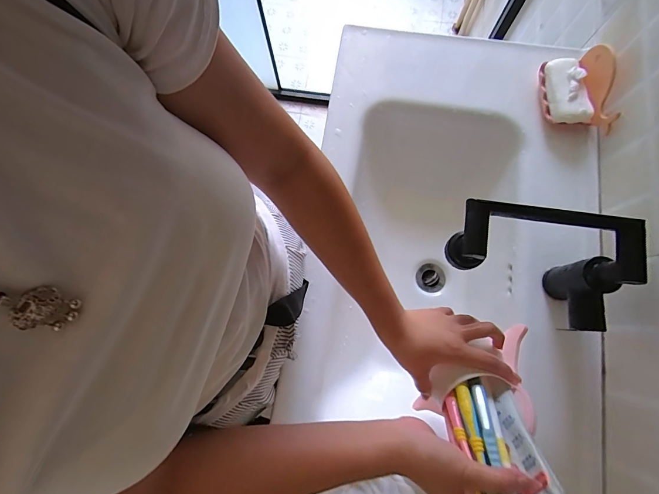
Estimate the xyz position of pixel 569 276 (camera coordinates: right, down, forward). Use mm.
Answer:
(347, 43, 508)

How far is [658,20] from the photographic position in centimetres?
49.7

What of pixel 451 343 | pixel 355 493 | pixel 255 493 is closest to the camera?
pixel 255 493

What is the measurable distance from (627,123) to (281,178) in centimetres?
54.0

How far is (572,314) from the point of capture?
19.21 inches

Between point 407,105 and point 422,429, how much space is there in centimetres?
51.2

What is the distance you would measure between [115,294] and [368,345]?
1.744 ft

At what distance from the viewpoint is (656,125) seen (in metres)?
0.47

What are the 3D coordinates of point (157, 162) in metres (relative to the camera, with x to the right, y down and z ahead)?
(-0.083, -0.041, 0.166)

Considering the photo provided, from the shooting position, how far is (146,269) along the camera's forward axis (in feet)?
0.57

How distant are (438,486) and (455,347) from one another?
5.40 inches

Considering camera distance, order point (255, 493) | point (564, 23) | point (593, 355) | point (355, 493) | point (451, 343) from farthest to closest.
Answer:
1. point (564, 23)
2. point (593, 355)
3. point (355, 493)
4. point (451, 343)
5. point (255, 493)

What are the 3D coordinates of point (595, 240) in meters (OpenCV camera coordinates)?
(0.400, -0.010, 0.527)

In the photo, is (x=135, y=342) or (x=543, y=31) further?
(x=543, y=31)

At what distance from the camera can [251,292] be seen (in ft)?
1.07

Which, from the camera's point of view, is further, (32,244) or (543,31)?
(543,31)

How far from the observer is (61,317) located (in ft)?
0.50

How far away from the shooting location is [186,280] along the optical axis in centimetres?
19.5

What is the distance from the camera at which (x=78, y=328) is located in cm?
15.9

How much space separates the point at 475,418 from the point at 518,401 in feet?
0.21

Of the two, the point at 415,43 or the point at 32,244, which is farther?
the point at 415,43

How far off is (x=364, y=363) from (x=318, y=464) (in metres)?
0.31

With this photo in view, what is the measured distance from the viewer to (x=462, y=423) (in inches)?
15.00
